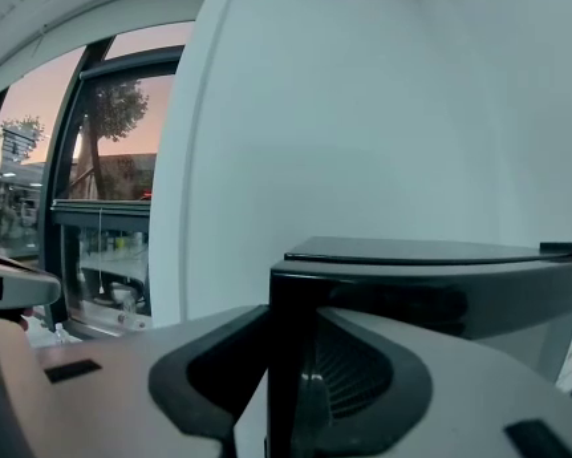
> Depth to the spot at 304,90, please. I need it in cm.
It's roughly 51.4 centimeters from the lens.
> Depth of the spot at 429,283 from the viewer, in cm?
About 11.8 centimeters from the camera.
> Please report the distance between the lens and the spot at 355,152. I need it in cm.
The spot at 355,152 sits about 51.8 centimeters away.
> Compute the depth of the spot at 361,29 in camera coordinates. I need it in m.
The camera is 0.515 meters from the spot at 361,29.
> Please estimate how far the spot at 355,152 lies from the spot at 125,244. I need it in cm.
Just about 106.0 centimeters.
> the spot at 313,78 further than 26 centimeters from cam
yes
